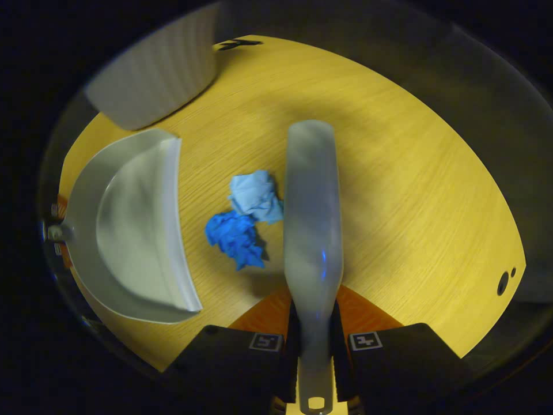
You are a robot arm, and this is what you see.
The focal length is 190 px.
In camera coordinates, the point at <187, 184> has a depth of 0.17 m.
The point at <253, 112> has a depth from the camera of 0.19 m.
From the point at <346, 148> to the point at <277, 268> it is 0.15 m.
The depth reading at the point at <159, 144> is 0.18 m.
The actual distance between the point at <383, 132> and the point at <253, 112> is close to 0.16 m.
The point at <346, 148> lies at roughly 0.17 m from the camera.
